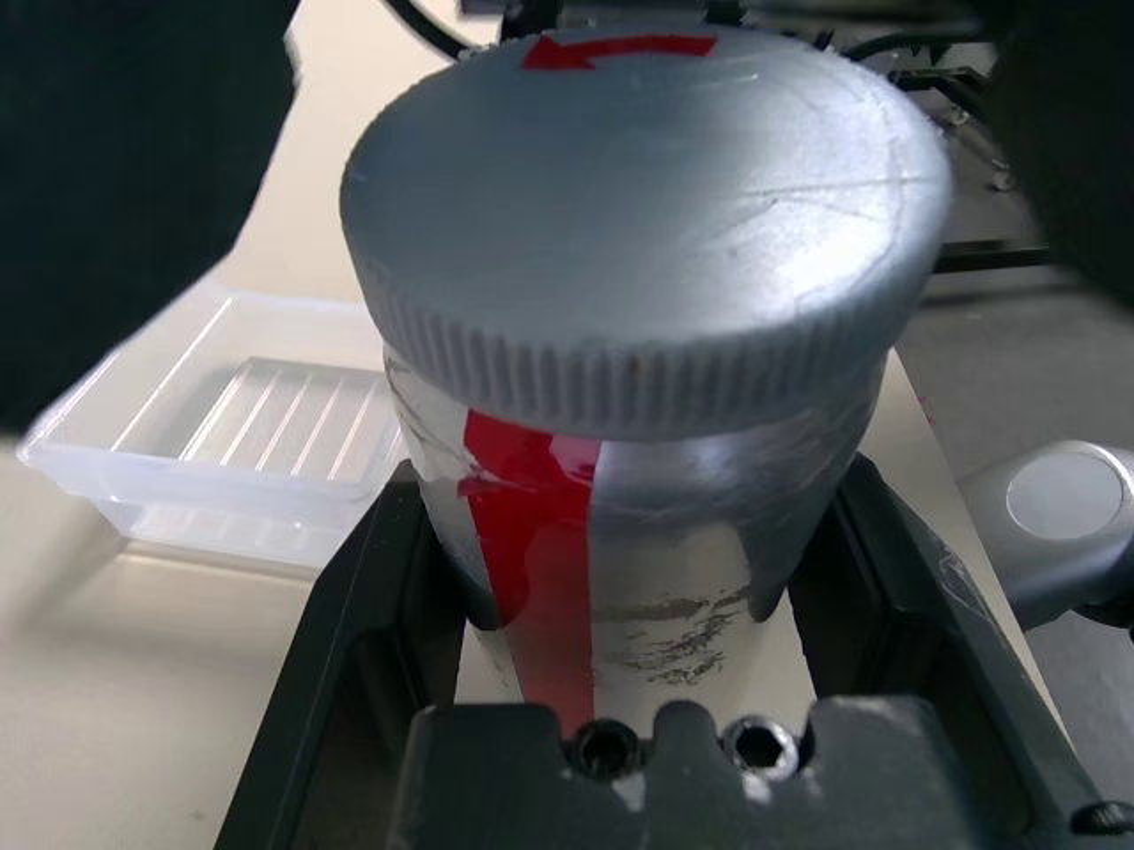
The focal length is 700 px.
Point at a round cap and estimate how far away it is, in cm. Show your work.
Position in the image: (624, 231)
Edge pixels: (346, 232), (939, 232)
Apparent size = 939 - 346 = 593 px
Physical size: about 5.0 cm
Distance = focal length * physical size / apparent size = 700 * 5.0 / 593 = 5.9 cm
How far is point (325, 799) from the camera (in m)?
0.07
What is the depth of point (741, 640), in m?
0.09
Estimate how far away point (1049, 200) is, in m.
0.08
